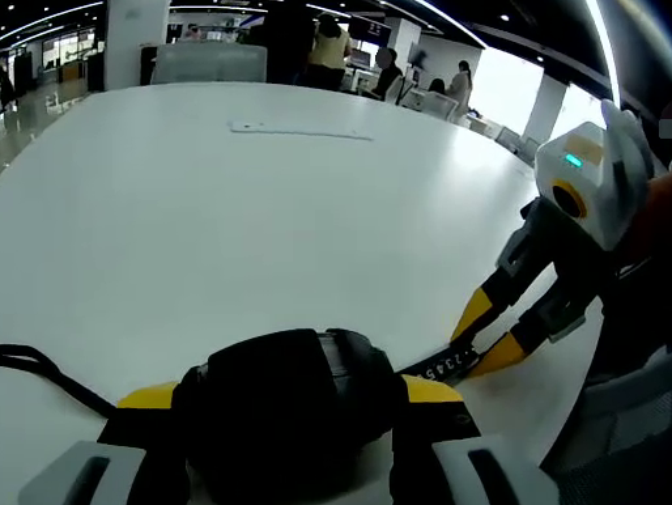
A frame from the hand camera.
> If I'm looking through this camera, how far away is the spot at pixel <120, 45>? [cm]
217.1 cm
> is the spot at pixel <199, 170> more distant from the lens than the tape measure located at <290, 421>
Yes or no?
yes
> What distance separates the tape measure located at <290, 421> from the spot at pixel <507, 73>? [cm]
652.7 cm
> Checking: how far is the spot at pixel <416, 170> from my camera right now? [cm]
43.3 cm
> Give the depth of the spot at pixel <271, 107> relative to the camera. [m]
0.534 m
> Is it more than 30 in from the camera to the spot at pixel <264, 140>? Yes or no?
no
